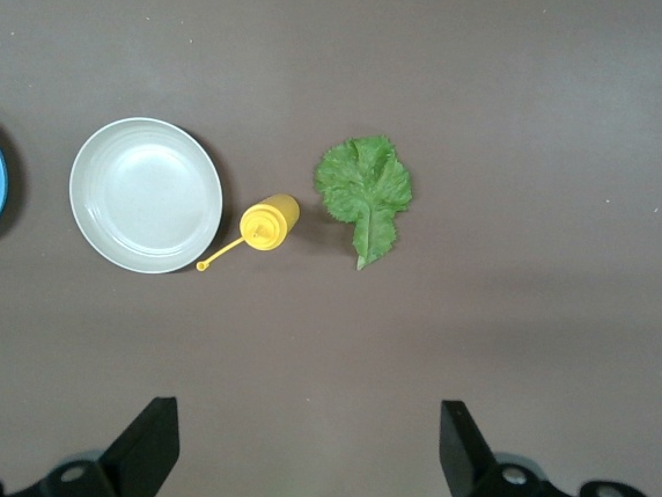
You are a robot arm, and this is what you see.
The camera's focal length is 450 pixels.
[request] Roughly how far is pixel x=447, y=100 from pixel x=260, y=44 in the actual scene?
[reply] Approximately 24.0 centimeters.
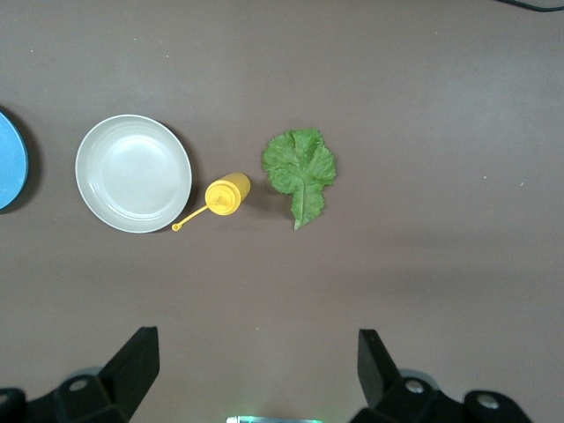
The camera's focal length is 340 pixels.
[request] Roughly how far is pixel x=159, y=189 from pixel x=407, y=50 in the actual scene?
[reply] Approximately 46.7 centimeters.
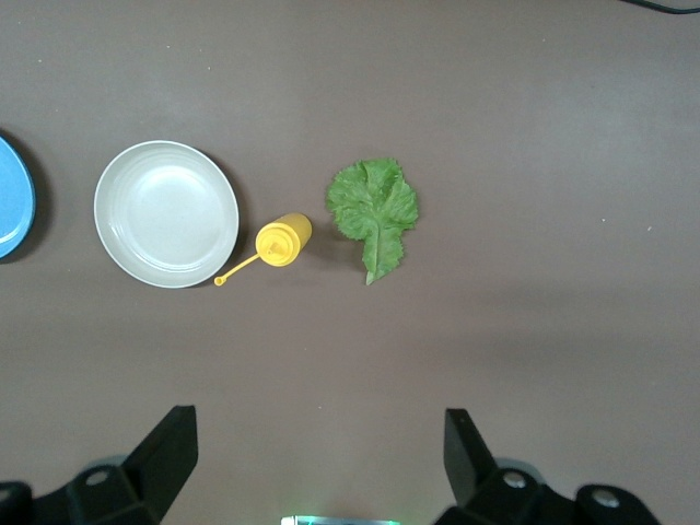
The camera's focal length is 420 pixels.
[request] Roughly how far is pixel x=60, y=265 from pixel x=181, y=429 in the actual scene?
[reply] Approximately 60.2 centimeters.
